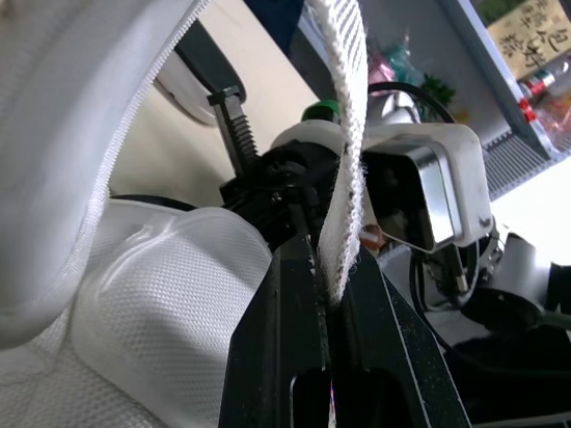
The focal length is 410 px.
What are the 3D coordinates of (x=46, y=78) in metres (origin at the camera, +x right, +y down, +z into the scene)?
(-0.040, -0.023, 0.067)

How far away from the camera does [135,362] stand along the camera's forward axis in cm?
8.6

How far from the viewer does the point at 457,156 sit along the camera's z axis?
142 mm

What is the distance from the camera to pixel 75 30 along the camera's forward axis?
0.207 feet

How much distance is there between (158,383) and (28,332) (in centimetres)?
2.8

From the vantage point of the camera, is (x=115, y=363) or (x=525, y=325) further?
(x=525, y=325)

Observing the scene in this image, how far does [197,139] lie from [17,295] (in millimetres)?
233

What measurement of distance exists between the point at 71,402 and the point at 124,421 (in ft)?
0.04

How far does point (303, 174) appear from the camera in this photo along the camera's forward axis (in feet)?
0.61

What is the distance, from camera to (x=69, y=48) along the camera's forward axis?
2.55 inches

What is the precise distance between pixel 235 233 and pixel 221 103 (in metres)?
0.07

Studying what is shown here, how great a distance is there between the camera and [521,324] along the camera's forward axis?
0.31 m

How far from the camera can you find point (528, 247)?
1.023 feet

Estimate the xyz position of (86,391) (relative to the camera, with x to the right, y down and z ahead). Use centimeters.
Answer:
(-3.9, 3.5, 7.9)

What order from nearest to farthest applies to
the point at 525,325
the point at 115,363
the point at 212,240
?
the point at 115,363 → the point at 212,240 → the point at 525,325

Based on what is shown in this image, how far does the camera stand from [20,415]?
0.247 feet

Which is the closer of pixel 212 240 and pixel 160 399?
pixel 160 399

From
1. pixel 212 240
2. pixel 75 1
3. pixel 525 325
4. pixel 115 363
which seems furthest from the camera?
pixel 525 325

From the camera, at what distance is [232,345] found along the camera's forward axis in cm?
6.5

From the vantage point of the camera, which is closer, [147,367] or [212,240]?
[147,367]

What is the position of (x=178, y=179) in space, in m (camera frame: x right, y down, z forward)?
(-0.067, -0.022, 0.253)

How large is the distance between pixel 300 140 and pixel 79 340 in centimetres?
14.8
